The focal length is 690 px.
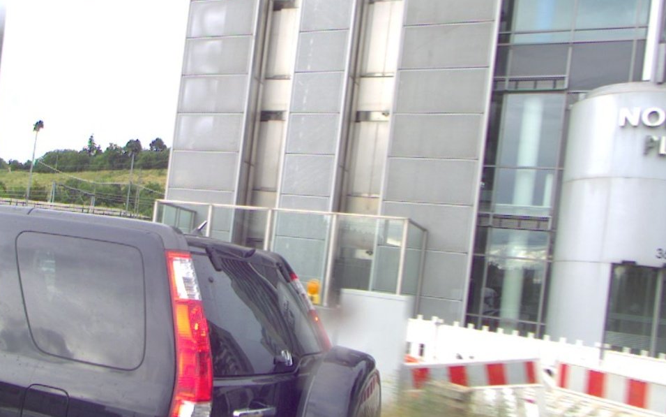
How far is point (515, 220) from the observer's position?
64.2 feet

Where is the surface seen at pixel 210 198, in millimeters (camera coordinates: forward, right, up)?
(20957, -3778, 303)

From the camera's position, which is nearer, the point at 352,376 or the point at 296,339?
the point at 296,339

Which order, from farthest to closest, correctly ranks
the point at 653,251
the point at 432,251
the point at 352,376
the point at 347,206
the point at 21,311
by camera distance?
the point at 347,206 → the point at 432,251 → the point at 653,251 → the point at 352,376 → the point at 21,311

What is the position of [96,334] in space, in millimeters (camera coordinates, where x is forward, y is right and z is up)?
(2451, -883, -450)

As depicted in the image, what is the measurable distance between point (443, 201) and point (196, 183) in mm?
7460

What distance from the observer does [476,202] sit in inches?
733

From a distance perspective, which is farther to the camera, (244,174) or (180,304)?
(244,174)

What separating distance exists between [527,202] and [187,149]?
993cm

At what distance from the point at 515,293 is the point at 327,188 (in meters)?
5.74

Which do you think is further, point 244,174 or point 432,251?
point 244,174

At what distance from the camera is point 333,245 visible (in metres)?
17.0

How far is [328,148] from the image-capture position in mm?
20055

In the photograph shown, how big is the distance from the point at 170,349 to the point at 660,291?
1600cm

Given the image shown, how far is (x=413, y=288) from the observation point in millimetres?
18768

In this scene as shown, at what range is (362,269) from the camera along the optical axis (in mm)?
20624

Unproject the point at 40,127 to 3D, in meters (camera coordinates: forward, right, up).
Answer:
(42.97, -19.07, 5.20)

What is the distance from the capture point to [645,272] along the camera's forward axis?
19786mm

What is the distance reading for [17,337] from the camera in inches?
130

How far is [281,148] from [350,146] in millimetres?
2418

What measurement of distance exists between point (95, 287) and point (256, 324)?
2.00 meters

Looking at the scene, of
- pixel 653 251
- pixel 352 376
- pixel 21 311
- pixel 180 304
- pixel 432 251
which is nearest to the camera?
pixel 180 304

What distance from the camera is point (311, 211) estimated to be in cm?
2001
